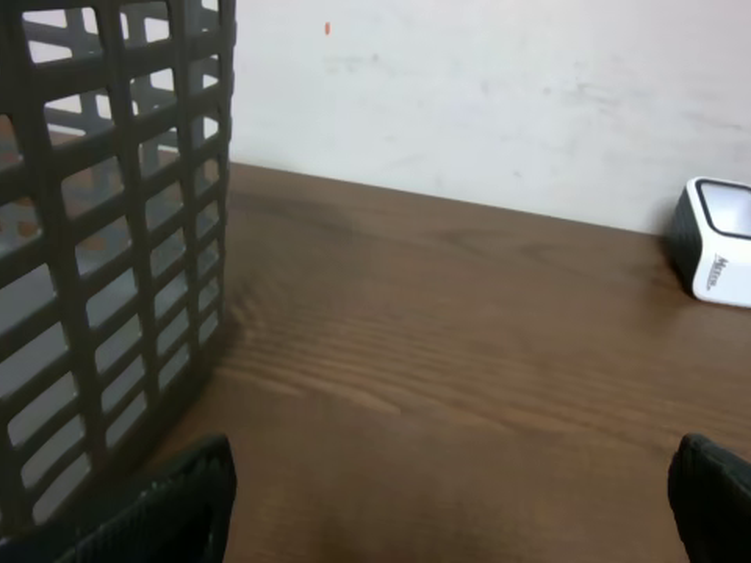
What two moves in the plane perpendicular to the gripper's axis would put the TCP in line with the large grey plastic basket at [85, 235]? left 12.0cm, then up 1.3cm
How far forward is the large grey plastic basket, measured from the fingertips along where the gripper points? 8.3cm
